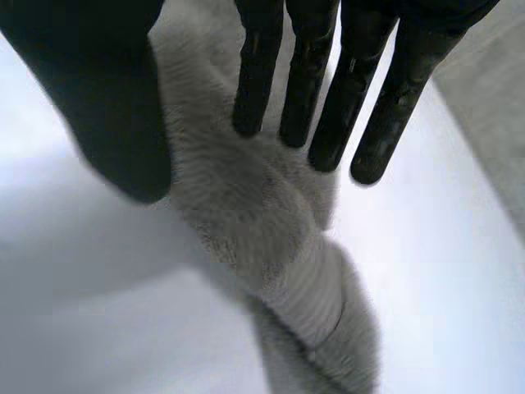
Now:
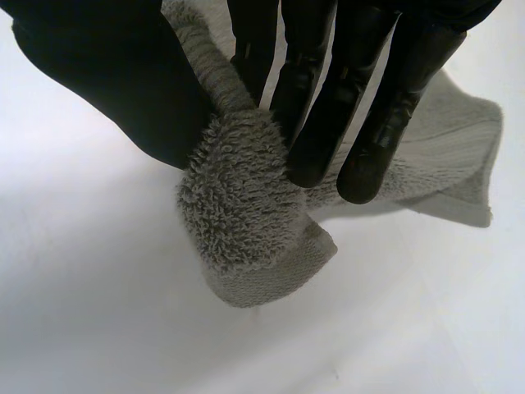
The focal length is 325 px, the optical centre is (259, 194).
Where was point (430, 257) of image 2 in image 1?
out of view
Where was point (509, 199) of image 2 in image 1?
[464, 322]
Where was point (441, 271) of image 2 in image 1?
out of view
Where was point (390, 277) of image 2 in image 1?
out of view
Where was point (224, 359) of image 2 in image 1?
out of view
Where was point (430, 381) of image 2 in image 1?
out of view
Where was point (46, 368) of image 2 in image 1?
out of view
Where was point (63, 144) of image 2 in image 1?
out of view
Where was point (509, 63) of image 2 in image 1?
[444, 172]
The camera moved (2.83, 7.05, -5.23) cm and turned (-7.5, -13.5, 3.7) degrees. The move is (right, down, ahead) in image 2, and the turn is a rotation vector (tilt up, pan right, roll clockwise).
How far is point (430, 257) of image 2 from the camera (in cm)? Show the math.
In image 1: out of view, so can't triangulate
Depth ≈ 26.4 cm
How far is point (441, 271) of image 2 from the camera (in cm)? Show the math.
In image 1: out of view, so can't triangulate
Depth ≈ 26.4 cm
